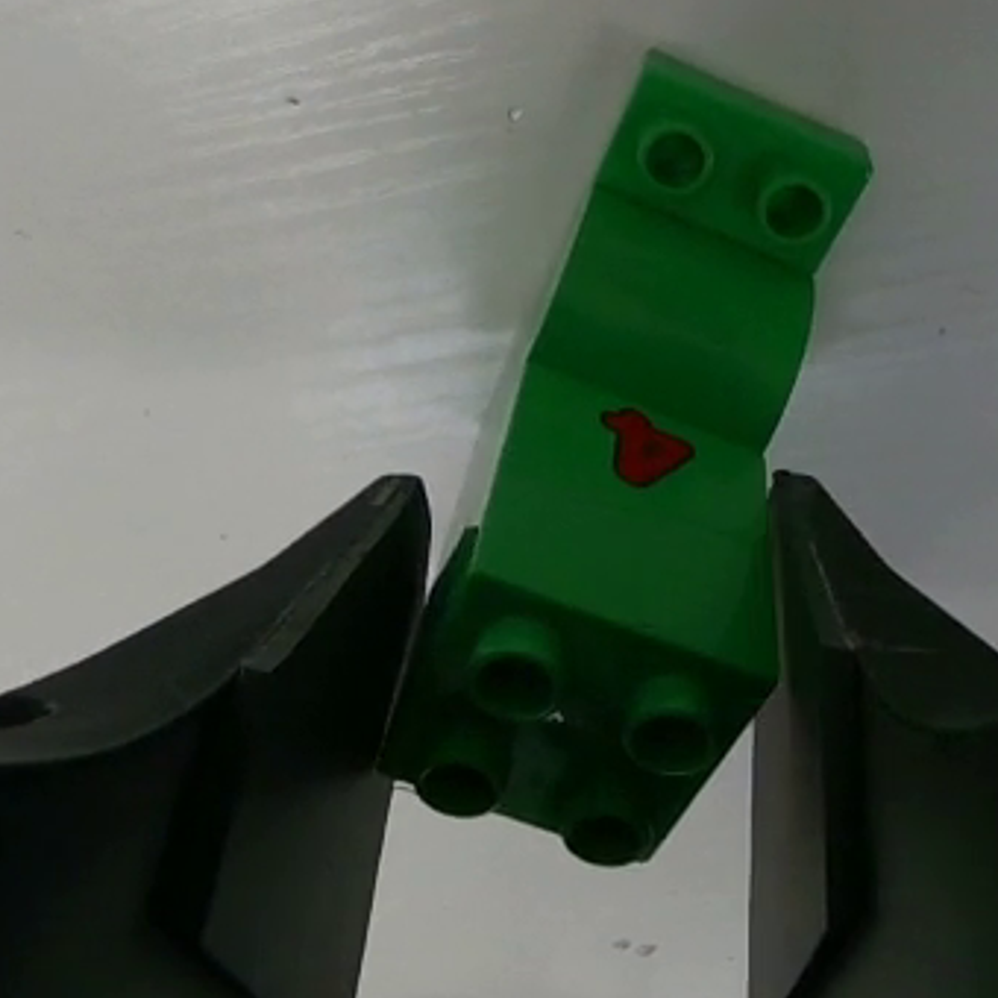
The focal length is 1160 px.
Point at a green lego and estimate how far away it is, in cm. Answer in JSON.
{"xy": [591, 661], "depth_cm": 10.9}
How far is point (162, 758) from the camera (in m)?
0.065
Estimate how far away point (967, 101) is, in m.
0.146
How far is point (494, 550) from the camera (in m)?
0.110
